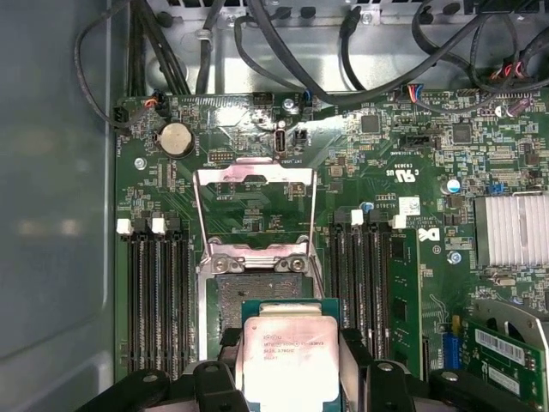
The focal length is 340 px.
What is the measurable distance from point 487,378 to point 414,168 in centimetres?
12.1

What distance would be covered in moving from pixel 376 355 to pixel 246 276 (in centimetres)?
9.1

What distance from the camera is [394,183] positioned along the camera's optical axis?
213 millimetres

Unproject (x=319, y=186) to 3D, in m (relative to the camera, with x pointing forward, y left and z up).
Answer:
(0.213, -0.029, 0.014)

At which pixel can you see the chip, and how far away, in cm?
[287, 361], 15.2 cm

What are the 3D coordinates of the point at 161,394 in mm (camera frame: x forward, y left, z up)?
(99, 32, -54)

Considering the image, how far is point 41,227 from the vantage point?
150mm

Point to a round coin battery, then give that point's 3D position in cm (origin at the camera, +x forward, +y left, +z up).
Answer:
(176, 138), at (21.0, 6.0, 4.4)

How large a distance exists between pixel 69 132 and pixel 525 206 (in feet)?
0.844

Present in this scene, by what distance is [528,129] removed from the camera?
8.45 inches

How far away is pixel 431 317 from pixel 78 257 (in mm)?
206

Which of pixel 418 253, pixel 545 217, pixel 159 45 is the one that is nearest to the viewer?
pixel 418 253

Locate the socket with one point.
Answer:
(250,296)

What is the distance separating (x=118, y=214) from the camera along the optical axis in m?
0.213

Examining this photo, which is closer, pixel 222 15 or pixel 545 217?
pixel 545 217

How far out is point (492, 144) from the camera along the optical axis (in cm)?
21.4

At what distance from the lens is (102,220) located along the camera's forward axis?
0.203m

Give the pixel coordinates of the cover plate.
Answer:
[286, 175]

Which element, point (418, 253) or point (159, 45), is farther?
point (159, 45)

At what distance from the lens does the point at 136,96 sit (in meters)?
0.231

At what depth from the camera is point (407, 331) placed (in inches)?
7.27
